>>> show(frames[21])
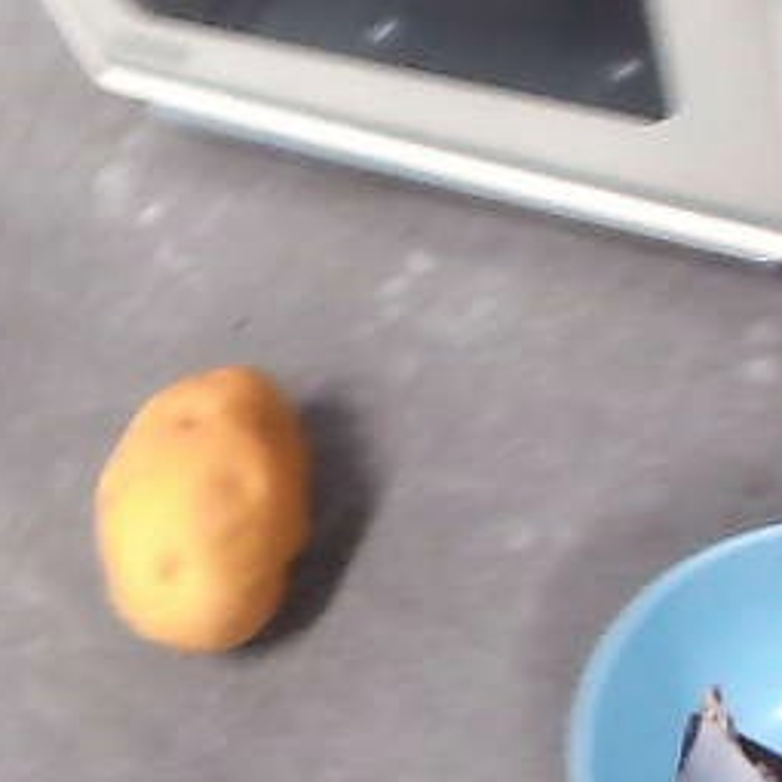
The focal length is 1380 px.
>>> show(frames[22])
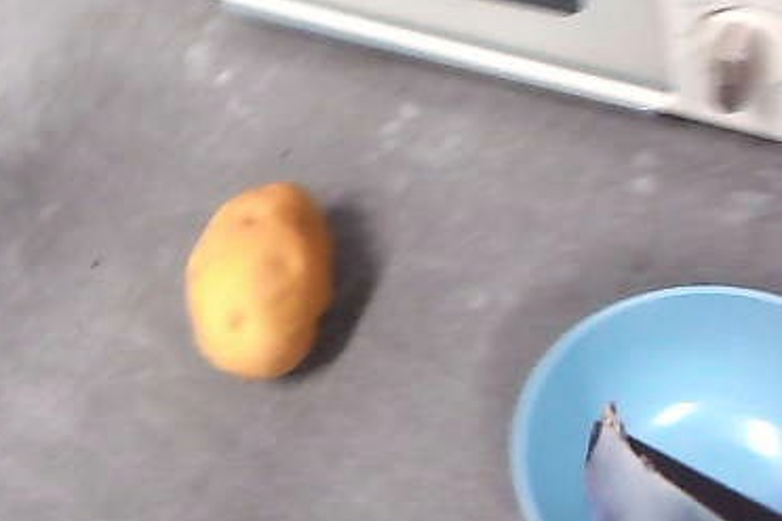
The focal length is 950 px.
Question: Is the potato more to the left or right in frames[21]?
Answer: left

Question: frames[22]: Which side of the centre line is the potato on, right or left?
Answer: left

